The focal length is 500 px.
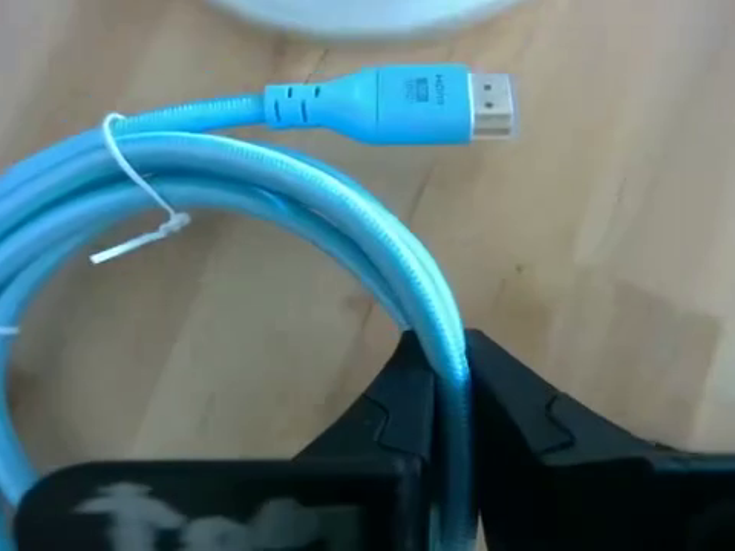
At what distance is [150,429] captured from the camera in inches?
5.32

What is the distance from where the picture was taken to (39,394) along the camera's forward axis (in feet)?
0.46

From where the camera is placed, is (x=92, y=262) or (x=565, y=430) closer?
(x=565, y=430)

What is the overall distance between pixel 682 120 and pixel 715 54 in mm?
24

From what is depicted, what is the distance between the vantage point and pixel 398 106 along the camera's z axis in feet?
0.33

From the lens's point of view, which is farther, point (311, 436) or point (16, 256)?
point (311, 436)

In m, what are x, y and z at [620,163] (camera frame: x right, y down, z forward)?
(0.071, -0.032, 0.134)

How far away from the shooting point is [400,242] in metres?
0.09

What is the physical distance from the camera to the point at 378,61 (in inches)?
5.72

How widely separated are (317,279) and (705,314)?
0.343ft

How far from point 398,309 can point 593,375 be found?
0.06 m

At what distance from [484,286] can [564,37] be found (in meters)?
0.08

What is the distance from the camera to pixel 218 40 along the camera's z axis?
151 millimetres

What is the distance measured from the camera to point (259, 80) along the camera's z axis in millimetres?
148

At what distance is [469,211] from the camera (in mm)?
136

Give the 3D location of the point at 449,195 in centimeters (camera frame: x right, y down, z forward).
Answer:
(2.3, -2.2, 13.7)
